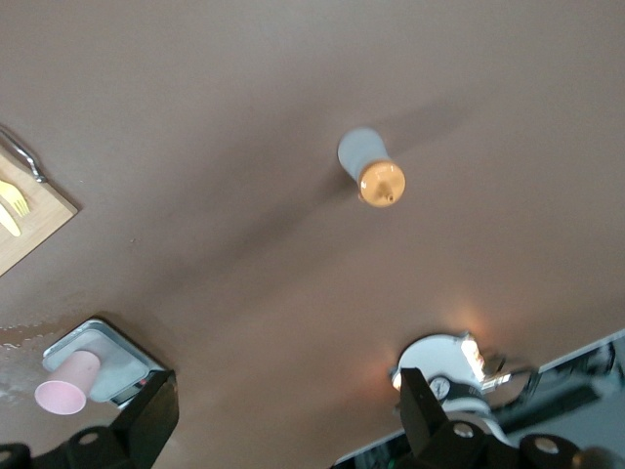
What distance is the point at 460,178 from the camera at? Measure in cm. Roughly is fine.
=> Its depth is about 61 centimetres.
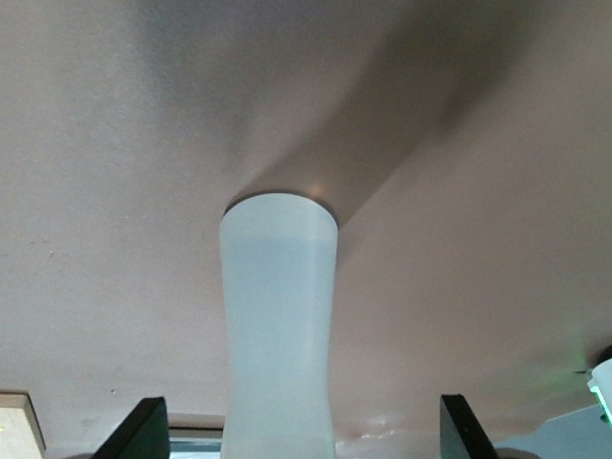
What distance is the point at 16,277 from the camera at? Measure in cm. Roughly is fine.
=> Its depth is about 33 centimetres.
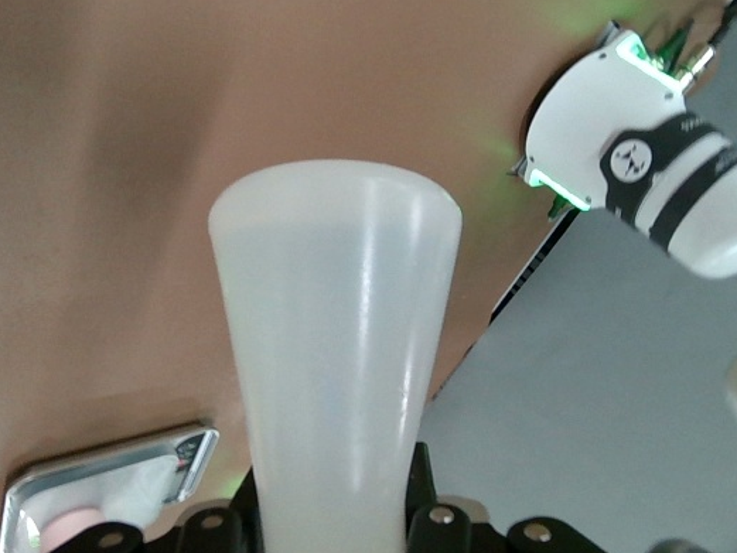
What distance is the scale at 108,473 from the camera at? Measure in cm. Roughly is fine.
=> Its depth is about 53 centimetres.
